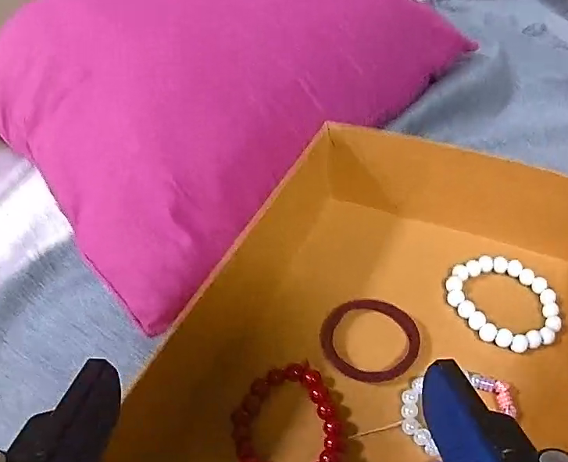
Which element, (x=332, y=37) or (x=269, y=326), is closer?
(x=269, y=326)

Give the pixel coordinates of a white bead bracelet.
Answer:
(501, 311)

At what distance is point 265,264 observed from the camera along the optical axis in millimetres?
252

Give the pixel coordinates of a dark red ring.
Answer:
[370, 336]

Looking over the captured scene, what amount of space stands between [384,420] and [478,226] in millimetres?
142

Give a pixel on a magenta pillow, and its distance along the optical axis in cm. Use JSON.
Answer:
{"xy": [190, 94], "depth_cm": 27.5}

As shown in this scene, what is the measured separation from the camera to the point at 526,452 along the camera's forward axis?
75 millimetres

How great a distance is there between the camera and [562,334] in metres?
0.228

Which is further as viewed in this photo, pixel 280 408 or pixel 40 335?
pixel 40 335

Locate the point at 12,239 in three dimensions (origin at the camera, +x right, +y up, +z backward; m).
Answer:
(-0.211, -0.006, -0.332)

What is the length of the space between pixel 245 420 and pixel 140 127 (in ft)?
0.561

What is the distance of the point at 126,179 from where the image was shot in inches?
9.99

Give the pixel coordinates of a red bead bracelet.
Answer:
[288, 426]

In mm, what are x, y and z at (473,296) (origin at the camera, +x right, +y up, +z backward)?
(106, -36, -252)

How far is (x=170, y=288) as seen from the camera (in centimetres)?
23.4

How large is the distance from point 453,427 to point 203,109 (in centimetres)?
22.7

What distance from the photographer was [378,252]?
287 mm

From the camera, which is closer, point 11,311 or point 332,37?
point 11,311

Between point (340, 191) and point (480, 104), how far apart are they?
20.8 centimetres

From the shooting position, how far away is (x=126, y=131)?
264 mm

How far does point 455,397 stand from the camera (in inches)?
3.81

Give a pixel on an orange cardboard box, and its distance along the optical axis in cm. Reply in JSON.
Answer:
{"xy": [501, 188], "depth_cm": 26.1}
